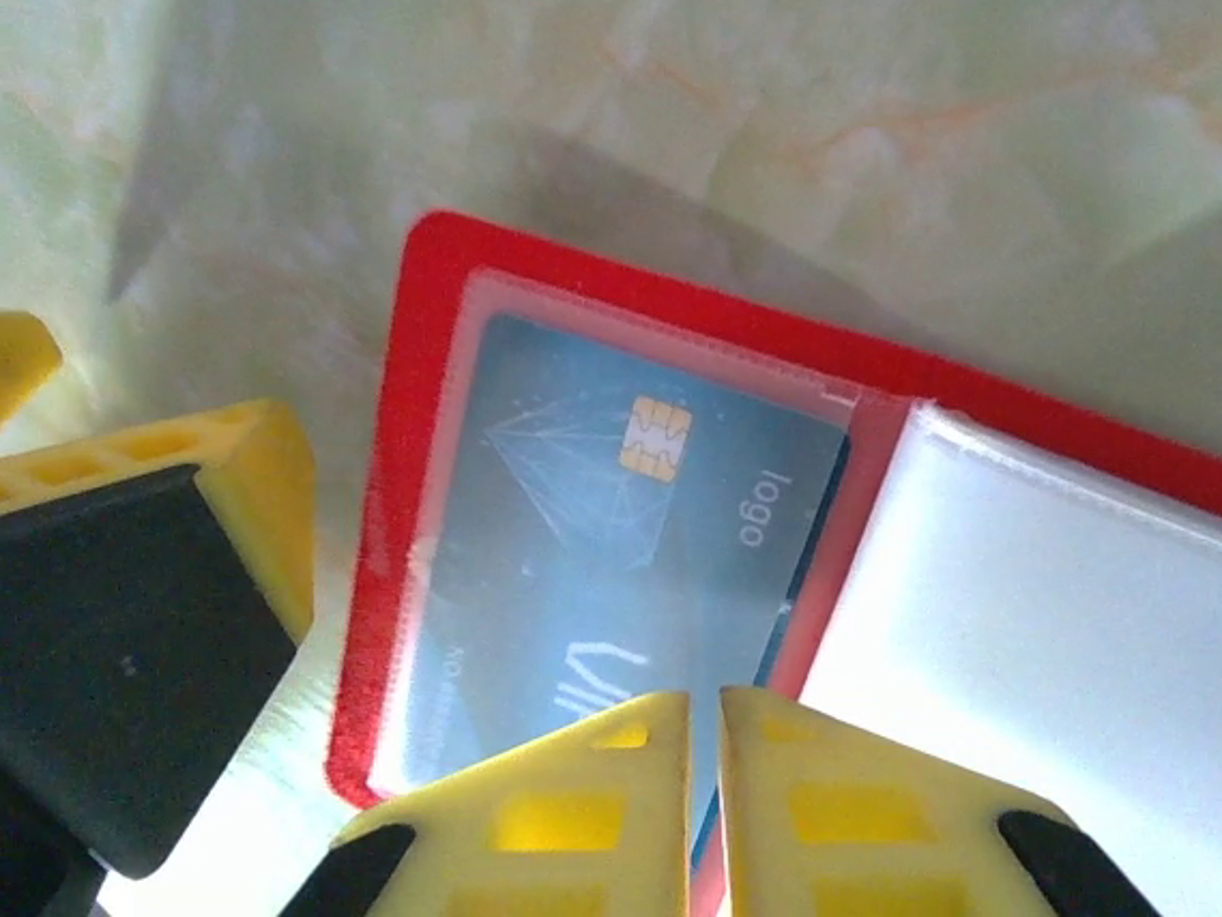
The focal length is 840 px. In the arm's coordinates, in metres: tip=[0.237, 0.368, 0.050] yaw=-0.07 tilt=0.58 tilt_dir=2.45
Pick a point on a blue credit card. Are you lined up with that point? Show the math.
Blue credit card: pixel (621, 533)
Where the gripper would land: (797, 640)
Error right in the picture ≈ -0.024 m
Error up in the picture ≈ 0.015 m
Picture right, in the arm's axes = (cos(yaw), sin(yaw)) = (cos(-0.07), sin(-0.07)) = (0.998, -0.070)
Picture up, in the arm's axes = (-sin(yaw), cos(yaw)) = (0.070, 0.998)
Move = error right · picture right + error up · picture up = -0.024 · (0.998, -0.070) + 0.015 · (0.070, 0.998) = (-0.023, 0.017) m
Target = tip + move = (0.237, 0.368) + (-0.023, 0.017) = (0.214, 0.385) m
Distance to move = √((-0.023)² + 0.017²) = 0.029 m
Lined up (within 0.02 m)? 0.029 ≥ 0.02, so no
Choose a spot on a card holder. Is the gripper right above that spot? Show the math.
Card holder: pixel (437, 297)
Where the gripper would land: (797, 640)
Error right in the picture ≈ -0.047 m
Error up in the picture ≈ 0.050 m
Picture right, in the arm's axes = (cos(yaw), sin(yaw)) = (cos(-0.07), sin(-0.07)) = (0.998, -0.070)
Picture up, in the arm's axes = (-sin(yaw), cos(yaw)) = (0.070, 0.998)
Move = error right · picture right + error up · picture up = -0.047 · (0.998, -0.070) + 0.050 · (0.070, 0.998) = (-0.043, 0.053) m
Target = tip + move = (0.237, 0.368) + (-0.043, 0.053) = (0.194, 0.421) m
Distance to move = √((-0.043)² + 0.053²) = 0.068 m
Lined up (within 0.02 m)? 0.068 ≥ 0.02, so no
